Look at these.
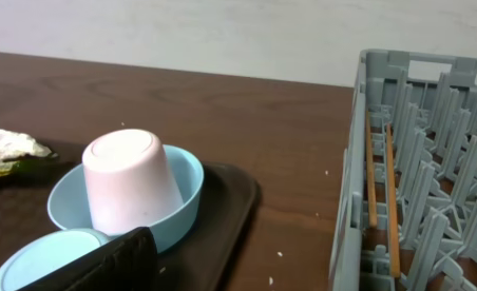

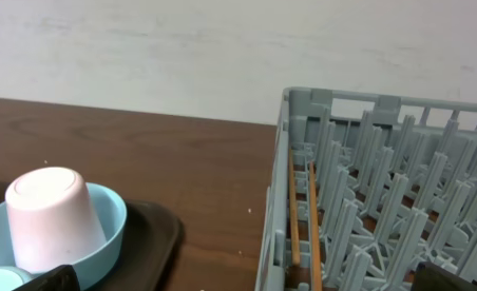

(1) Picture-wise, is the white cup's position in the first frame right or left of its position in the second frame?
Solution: right
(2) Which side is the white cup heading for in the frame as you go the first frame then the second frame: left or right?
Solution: left
